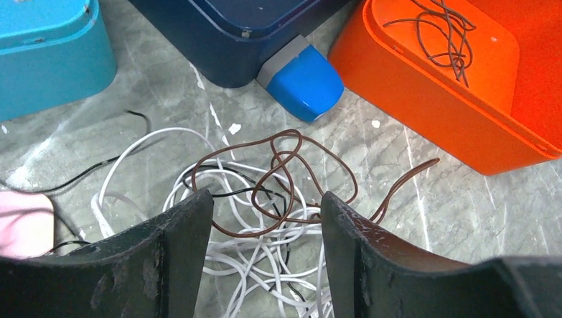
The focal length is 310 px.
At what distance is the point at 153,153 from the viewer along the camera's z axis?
0.605 ft

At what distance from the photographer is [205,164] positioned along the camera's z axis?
192mm

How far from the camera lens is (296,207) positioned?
0.665ft

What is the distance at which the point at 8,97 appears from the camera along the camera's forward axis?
0.150m

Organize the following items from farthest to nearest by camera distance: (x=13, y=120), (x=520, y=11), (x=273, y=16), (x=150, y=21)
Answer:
(x=520, y=11) > (x=273, y=16) > (x=150, y=21) > (x=13, y=120)

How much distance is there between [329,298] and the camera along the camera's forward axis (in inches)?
7.58

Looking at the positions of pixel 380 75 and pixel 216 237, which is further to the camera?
pixel 380 75

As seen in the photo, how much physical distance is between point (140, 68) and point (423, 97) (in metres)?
0.193

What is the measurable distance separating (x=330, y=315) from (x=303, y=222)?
5.8 cm

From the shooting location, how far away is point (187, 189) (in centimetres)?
18.5

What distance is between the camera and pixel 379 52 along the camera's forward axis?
0.666 ft

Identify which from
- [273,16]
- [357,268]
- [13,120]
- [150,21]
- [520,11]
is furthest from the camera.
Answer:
[520,11]

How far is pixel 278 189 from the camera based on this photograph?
203 millimetres

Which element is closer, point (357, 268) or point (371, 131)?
point (357, 268)

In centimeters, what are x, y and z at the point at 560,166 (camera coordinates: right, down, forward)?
(27.3, 0.7, 30.2)

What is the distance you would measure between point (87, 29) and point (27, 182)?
8.6 centimetres

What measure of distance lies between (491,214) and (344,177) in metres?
0.138

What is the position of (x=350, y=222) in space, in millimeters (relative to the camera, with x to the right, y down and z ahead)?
(23, 21, 102)

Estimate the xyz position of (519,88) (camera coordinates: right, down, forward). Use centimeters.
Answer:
(23.4, -6.9, 30.3)

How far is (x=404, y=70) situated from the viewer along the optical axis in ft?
0.680

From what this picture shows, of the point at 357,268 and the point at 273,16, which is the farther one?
the point at 273,16

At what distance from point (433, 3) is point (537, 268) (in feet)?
1.133

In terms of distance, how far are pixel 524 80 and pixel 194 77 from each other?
0.312 m
